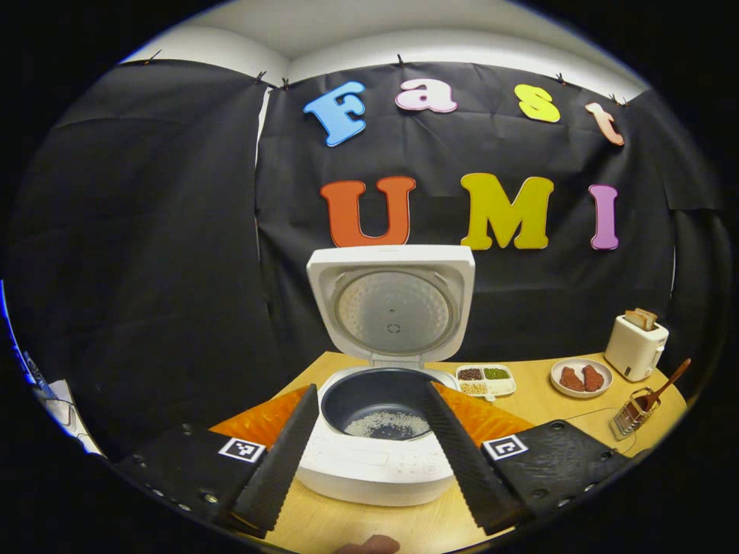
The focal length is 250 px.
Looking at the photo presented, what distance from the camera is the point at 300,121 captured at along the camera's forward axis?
0.741 metres

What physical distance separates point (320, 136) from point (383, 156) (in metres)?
0.260

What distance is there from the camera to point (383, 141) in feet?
2.289

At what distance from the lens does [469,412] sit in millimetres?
98

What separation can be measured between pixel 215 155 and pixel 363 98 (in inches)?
22.37

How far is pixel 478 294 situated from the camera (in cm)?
72.2

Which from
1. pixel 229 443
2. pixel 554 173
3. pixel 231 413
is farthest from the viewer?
pixel 231 413

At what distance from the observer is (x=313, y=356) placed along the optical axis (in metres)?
0.882

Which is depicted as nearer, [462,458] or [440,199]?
[462,458]

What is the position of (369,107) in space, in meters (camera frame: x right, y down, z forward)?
(-0.007, -0.689, 0.680)

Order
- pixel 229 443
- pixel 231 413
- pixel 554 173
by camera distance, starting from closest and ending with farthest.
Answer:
pixel 229 443 → pixel 554 173 → pixel 231 413

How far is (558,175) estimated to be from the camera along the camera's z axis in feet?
1.845

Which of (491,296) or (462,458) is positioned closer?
(462,458)

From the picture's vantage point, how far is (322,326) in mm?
854

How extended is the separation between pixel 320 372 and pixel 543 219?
85.8cm

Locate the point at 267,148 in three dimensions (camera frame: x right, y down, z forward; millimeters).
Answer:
(-395, -562, 765)

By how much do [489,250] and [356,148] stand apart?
1.881 feet

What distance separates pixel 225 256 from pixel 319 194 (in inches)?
15.35

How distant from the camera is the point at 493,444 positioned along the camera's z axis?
0.061 metres

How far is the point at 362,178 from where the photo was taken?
735 millimetres

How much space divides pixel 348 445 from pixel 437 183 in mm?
750

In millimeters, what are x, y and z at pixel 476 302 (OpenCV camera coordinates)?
(342, 90, 727)
